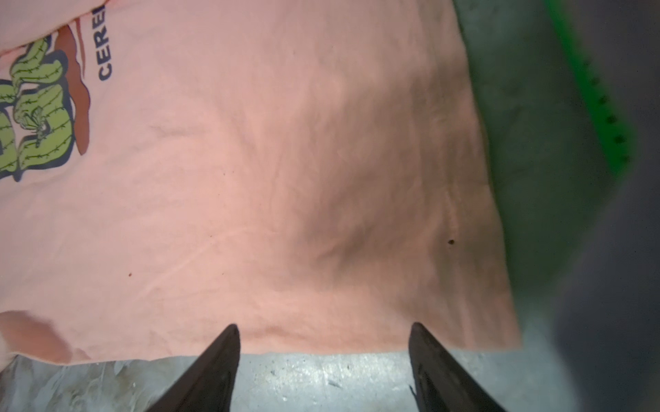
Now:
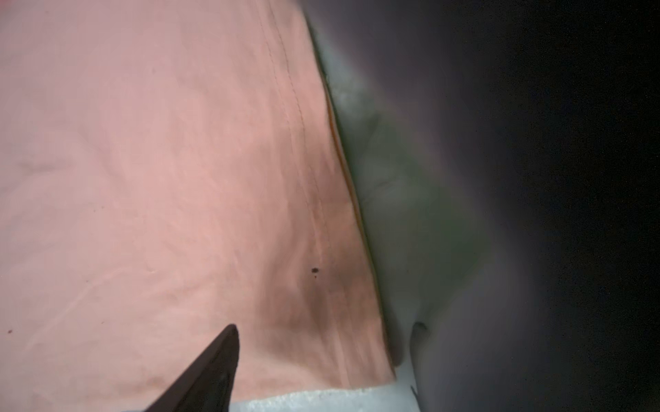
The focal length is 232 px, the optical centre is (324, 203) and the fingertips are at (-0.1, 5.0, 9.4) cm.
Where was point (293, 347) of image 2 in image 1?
[419, 309]
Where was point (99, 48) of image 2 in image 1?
[241, 29]
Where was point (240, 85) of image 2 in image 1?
[383, 71]
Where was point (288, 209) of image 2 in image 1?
[423, 186]
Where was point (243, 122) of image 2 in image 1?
[382, 105]
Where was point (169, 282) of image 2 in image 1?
[294, 242]
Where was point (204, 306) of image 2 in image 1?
[328, 266]
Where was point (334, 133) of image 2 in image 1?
[480, 121]
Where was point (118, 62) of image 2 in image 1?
[258, 43]
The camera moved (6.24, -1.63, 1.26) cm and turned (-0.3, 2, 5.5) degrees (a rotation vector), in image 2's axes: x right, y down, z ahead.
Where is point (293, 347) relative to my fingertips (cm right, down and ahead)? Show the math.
Same point in image 1: (419, 309)
Lens distortion: small
With the camera's turn undone = (419, 309) rotated by (0.3, -2, -5.5) degrees = (419, 297)
Disparity in x = 419 − 293 = 126 px
Pixels from centre = 419 − 324 = 95 px
Depth = (focal length × move right − pixels from centre × move ahead) ÷ disparity = (232 × 6.24 − 95 × 1.26) ÷ 126 = (1447.68 − 119.7) ÷ 126 = 1327.98 ÷ 126 = 10.5 cm
Right of the camera ≈ -1.4 cm
Down from the camera ≈ 6.1 cm
From the fingertips = (right, down, depth) − fingertips = (-1.4, 6.1, 10.5) − (-0.1, 5.0, 9.4) = (-1.3, 1.1, 1.1) cm
Would the fingertips close on that exact spot? maybe
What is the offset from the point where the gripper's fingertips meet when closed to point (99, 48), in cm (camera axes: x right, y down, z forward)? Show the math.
Same point in image 1: (241, 29)
Lens distortion: small
With the camera's turn undone = (241, 29) rotated by (0.3, -2, -5.5) degrees = (215, 34)
Disparity in x = 215 − 99 = 116 px
Pixels from centre = 215 − 324 = -109 px
Depth = (focal length × move right − pixels from centre × move ahead) ÷ disparity = (232 × 6.24 − (-109) × 1.26) ÷ 116 = (1447.68 − (-137.34)) ÷ 116 = 1585.02 ÷ 116 = 13.7 cm
Right of the camera ≈ -13.3 cm
Down from the camera ≈ -8.6 cm
From the fingertips = (right, down, depth) − fingertips = (-13.3, -8.6, 13.7) − (-0.1, 5.0, 9.4) = (-13.2, -13.6, 4.3) cm
Would the fingertips close on that exact spot? no
